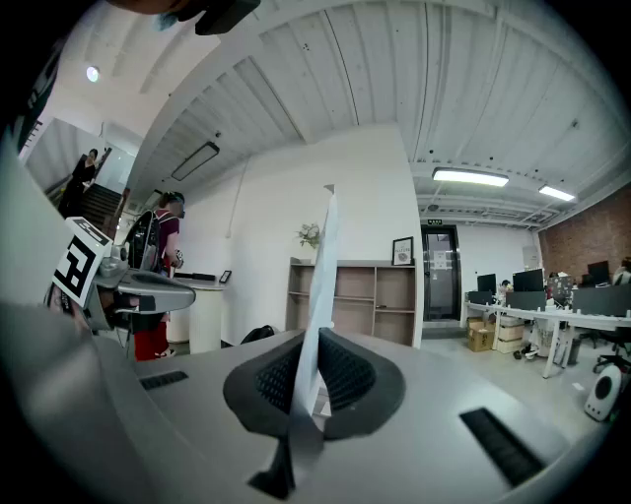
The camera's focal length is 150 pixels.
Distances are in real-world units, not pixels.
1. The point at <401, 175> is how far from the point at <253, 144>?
202 cm
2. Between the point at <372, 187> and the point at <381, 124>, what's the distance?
96 cm
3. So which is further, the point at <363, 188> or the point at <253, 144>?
the point at <253, 144>
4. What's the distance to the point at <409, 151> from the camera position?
167 cm
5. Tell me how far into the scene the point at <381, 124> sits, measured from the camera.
132 cm
